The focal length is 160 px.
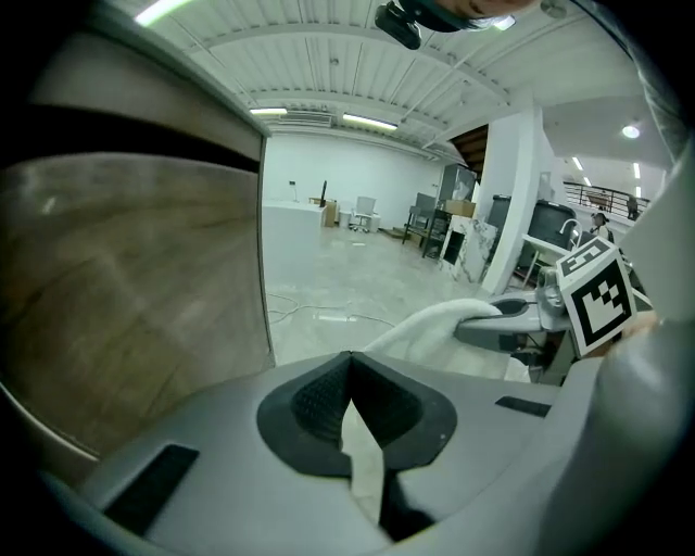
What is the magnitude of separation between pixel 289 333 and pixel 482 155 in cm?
483.1

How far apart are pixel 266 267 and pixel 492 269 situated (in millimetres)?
2626

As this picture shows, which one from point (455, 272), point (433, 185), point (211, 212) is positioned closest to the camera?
point (211, 212)

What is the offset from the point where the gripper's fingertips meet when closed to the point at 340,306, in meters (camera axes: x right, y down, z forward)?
(-0.062, 0.164, 0.959)

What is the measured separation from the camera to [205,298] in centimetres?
16.8

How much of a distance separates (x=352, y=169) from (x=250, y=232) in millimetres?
4960

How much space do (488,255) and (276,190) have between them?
17.142 ft

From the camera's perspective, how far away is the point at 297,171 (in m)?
4.158

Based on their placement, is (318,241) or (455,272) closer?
(318,241)

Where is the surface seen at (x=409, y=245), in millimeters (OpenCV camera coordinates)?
(1387, -632, 3579)

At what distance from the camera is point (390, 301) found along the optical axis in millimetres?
1231

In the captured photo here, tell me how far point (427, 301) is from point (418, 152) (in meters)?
4.595

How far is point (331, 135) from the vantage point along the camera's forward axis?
3.672 m

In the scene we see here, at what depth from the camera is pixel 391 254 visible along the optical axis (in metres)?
2.552

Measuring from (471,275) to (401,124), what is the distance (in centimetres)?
355.8

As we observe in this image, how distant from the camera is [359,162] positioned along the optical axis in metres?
4.196

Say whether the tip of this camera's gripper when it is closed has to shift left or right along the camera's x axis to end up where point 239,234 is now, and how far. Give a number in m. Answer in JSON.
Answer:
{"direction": "left", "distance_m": 0.185}

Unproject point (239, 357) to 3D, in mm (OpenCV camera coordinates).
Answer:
(-204, 158, 256)

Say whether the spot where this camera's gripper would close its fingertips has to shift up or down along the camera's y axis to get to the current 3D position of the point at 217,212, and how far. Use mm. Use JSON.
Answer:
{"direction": "up", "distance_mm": 132}

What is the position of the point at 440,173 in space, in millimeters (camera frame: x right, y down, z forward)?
(2933, -3227, 4397)

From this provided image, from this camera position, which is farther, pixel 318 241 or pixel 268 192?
pixel 268 192

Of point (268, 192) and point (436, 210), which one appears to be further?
point (268, 192)

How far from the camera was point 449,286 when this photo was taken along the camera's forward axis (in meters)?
1.738

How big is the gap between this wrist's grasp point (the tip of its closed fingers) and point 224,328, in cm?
22.5

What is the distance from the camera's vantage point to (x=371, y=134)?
372.0 cm

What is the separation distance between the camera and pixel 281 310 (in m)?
0.934

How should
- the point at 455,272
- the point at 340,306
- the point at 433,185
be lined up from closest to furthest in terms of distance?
the point at 340,306
the point at 455,272
the point at 433,185
